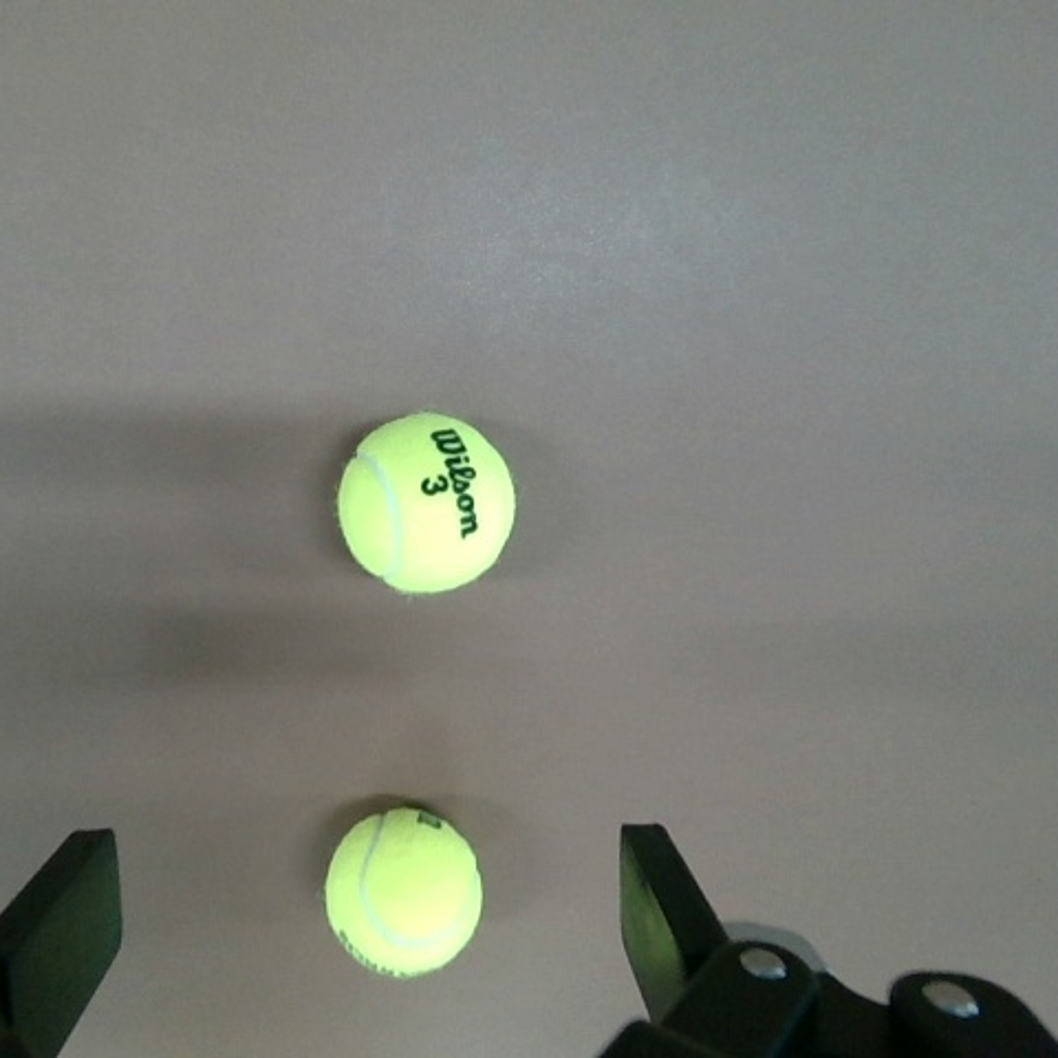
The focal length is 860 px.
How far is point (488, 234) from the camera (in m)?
0.335
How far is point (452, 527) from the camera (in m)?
0.304
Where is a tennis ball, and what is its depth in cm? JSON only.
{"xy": [404, 893], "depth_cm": 34.3}
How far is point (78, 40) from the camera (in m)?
0.312
